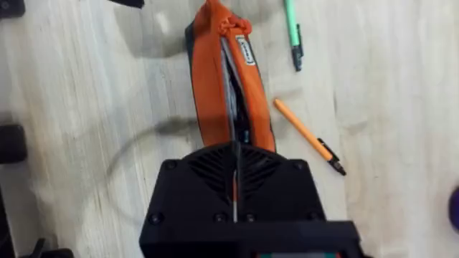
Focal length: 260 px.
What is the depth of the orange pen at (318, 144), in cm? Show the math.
True size ~ 14.6 cm
Edge pixels: (276, 99), (346, 174)
Size in pixels = sqrt((346 - 276)**2 + (174 - 99)**2) = 103 px
Depth = focal length * true size / size in pixels = 260 * 14.6 / 103 = 36.9 cm
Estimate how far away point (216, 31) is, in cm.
25.5
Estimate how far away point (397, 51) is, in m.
0.374
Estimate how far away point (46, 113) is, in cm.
32.8
